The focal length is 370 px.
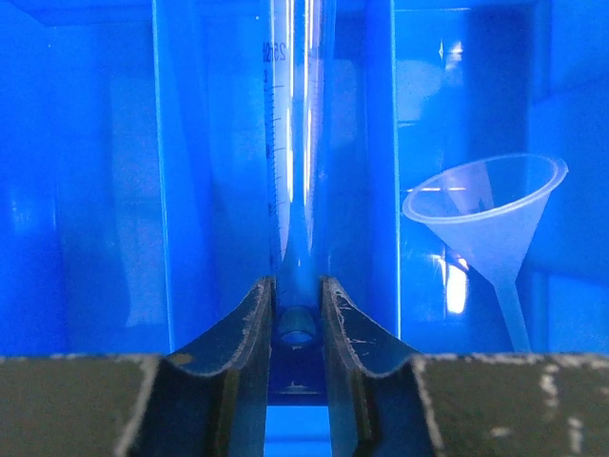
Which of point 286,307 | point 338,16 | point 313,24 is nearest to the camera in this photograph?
point 313,24

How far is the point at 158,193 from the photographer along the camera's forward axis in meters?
0.19

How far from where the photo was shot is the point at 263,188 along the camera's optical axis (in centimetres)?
18.4

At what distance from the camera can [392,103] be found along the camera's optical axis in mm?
132

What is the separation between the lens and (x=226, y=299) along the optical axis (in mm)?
190

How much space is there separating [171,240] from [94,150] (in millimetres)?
87

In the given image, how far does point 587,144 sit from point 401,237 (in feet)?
0.28

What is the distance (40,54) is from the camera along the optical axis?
0.17 m

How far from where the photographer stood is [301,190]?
0.12m

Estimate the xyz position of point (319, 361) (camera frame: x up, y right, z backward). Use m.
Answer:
(-0.045, 0.004, -0.128)

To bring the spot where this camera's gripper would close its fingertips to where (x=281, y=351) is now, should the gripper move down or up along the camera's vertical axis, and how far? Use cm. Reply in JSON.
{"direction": "down", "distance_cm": 2.3}

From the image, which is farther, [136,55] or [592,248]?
[136,55]

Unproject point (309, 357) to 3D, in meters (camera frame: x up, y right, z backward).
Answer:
(-0.043, 0.001, -0.128)

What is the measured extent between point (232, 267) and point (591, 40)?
0.18 meters

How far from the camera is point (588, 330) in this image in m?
0.15

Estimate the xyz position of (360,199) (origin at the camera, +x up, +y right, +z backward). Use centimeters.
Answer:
(1.6, 2.6, -18.2)

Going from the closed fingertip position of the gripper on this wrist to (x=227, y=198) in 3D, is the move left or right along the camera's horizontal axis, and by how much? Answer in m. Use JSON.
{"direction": "left", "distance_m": 0.038}

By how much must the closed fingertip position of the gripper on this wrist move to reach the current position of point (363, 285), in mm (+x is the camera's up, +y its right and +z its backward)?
(-9, 30, -37)

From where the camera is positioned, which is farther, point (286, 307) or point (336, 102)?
point (336, 102)

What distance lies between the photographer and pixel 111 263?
7.53 inches

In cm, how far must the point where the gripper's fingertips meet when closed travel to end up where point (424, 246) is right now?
7.0

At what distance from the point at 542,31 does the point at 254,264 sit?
173 mm

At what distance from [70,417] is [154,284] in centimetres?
17.3

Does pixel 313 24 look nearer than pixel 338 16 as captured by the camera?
Yes

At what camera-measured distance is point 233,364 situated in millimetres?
71

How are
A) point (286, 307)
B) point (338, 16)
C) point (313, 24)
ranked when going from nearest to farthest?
point (313, 24), point (286, 307), point (338, 16)
